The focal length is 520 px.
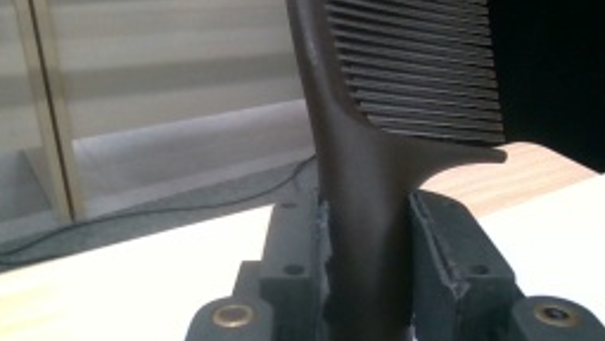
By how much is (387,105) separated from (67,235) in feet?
4.614

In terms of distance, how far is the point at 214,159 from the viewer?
5.762ft

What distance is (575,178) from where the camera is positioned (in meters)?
0.451

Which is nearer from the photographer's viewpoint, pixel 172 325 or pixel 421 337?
pixel 421 337

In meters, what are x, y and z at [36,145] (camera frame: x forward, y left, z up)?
(1.227, 0.626, 0.057)

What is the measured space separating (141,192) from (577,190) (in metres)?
1.343

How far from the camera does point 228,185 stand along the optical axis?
1635 millimetres

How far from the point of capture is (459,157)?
101mm

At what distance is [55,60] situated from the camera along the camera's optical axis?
1.169 meters

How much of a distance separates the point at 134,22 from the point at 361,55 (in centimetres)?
123.8

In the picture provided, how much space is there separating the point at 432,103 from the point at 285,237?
0.132 feet

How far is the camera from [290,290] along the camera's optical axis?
75mm

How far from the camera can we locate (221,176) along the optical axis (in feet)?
5.529

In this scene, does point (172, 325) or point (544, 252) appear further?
point (544, 252)

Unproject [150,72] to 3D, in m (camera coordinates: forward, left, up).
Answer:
(1.303, 0.376, 0.243)

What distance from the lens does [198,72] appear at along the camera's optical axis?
137.1 centimetres

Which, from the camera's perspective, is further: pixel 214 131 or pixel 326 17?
pixel 214 131

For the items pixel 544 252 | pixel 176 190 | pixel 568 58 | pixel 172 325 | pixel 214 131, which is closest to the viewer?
pixel 172 325

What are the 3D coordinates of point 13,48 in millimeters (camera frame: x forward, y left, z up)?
(1100, 605, 254)

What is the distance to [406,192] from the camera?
95mm

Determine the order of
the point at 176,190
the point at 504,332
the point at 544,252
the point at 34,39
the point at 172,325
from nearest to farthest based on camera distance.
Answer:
the point at 504,332
the point at 172,325
the point at 544,252
the point at 34,39
the point at 176,190

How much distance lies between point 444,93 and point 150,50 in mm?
1268

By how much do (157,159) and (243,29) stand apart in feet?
1.876
